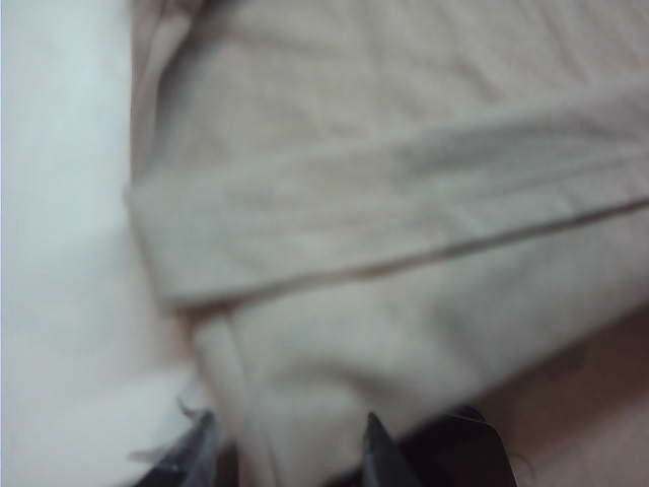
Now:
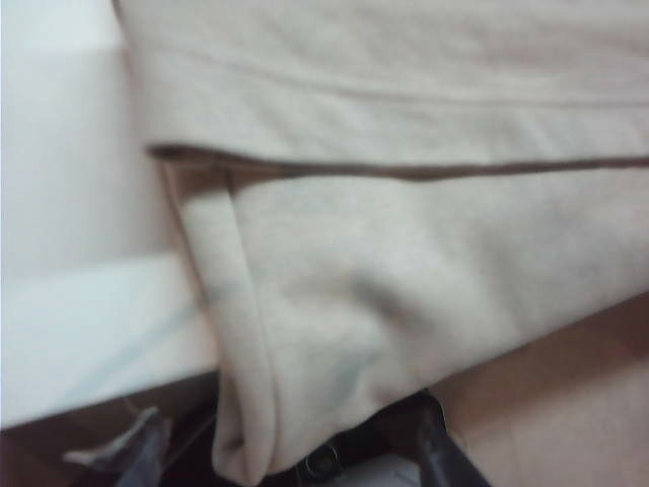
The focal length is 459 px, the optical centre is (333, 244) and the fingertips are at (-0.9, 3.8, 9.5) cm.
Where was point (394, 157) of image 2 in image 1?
[348, 265]
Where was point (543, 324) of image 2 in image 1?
[501, 368]
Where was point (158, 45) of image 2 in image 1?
[157, 232]
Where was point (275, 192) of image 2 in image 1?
[259, 308]
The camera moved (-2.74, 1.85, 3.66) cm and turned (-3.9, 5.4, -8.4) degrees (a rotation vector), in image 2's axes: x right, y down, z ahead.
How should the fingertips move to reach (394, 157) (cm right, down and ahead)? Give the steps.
In image 1: (348, 265)
Lens distortion: small
Without the rotation = (348, 265) rotated by (3.9, -5.4, 8.4) degrees = (304, 233)
Parallax in x = 304 − 394 = -90 px
Pixels from centre = 304 − 333 = -29 px
Depth = (focal length × move right − pixels from centre × move ahead) ÷ parallax = (459 × (-2.74) − (-29) × 3.66) ÷ (-90) = (-1257.66 − (-106.14)) ÷ (-90) = -1151.52 ÷ (-90) = 12.8 cm
Right of the camera = (x − centre x) × depth ÷ focal length = (394 − 333) × 12.8 ÷ 459 = 1.7 cm
Down from the camera = (y − centre y) × depth ÷ focal length = (157 − 244) × 12.8 ÷ 459 = -2.4 cm
Offset = (right, down, depth) − fingertips = (1.7, -2.4, 12.8) − (-0.9, 3.8, 9.5) = (2.6, -6.2, 3.3) cm
Between the fingers? no
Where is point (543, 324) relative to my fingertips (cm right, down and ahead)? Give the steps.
In image 1: (501, 368)
Lens distortion: small
Without the rotation = (501, 368) rotated by (3.9, -5.4, 8.4) degrees = (435, 351)
Parallax in x = 435 − 543 = -108 px
Pixels from centre = 435 − 333 = 102 px
Depth = (focal length × move right − pixels from centre × move ahead) ÷ parallax = (459 × (-2.74) − 102 × 3.66) ÷ (-108) = (-1257.66 − 373.32) ÷ (-108) = -1630.98 ÷ (-108) = 15.1 cm
Right of the camera = (x − centre x) × depth ÷ focal length = (543 − 333) × 15.1 ÷ 459 = 6.9 cm
Down from the camera = (y − centre y) × depth ÷ focal length = (324 − 244) × 15.1 ÷ 459 = 2.6 cm
Offset = (right, down, depth) − fingertips = (6.9, 2.6, 15.1) − (-0.9, 3.8, 9.5) = (7.8, -1.2, 5.6) cm
Between the fingers? no
